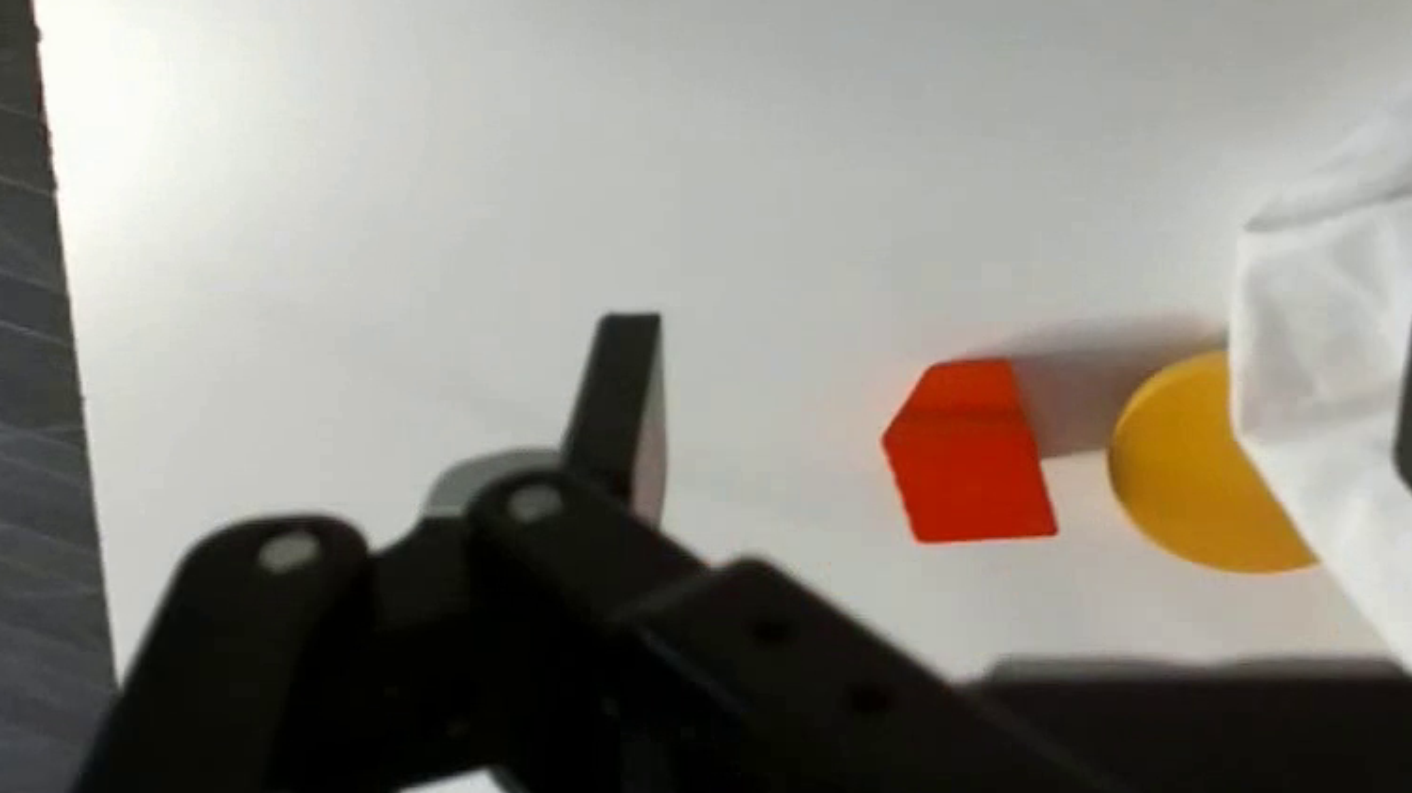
Edge to edge, the red block at (959, 442) spans 3.9 cm.
